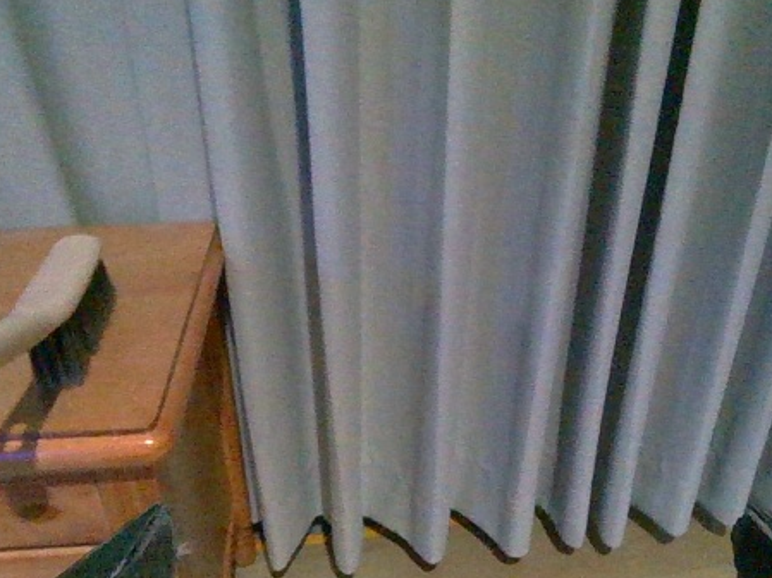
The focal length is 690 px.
Q1. how far left-right is the brush at pixel x=59, y=315 relative to the hand
I need it in centimeters.
A1. Left by 23.8 centimetres.

Q2. How much reach is still needed along the approach axis to get level with the brush at pixel x=59, y=315? I need it in centimeters.
A2. 34.7 centimetres.

